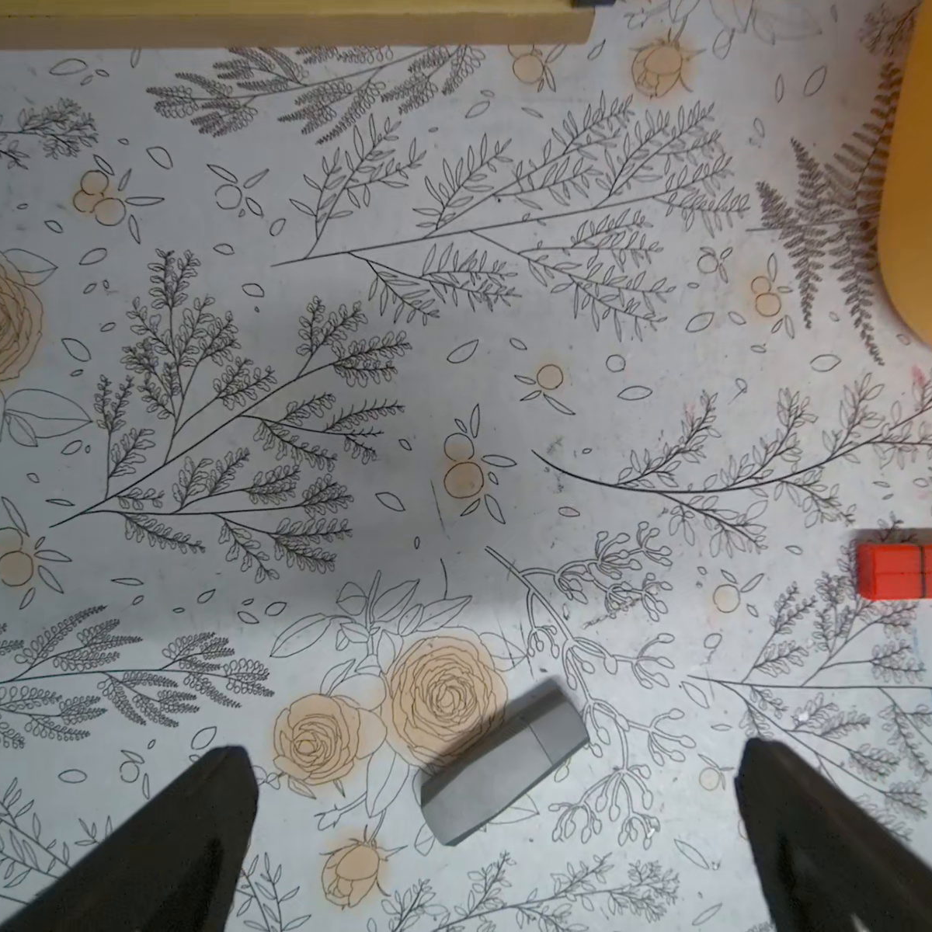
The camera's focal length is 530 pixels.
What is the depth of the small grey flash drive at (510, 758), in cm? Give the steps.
Actual span ≈ 5.4 cm
Edges: (428, 824), (574, 708)
Span in the image = √((574 − 428)² + (824 − 708)²) = 186 px
Distance = focal length × actual span ÷ span in the image = 530 × 5.4 ÷ 186 = 15.4 cm
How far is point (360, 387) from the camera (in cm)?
16.8
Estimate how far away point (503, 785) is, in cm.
15.9
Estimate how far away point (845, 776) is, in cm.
17.2
